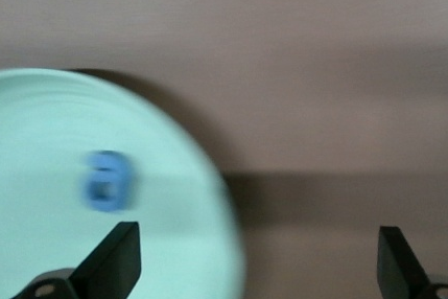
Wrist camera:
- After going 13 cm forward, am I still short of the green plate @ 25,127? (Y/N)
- N
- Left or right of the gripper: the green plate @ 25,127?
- Horizontally, the green plate @ 25,127 is offset from the gripper to the left.
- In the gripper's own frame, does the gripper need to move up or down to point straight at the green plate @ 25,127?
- To aim directly at the green plate @ 25,127, the end effector must shift, in its own frame, up.
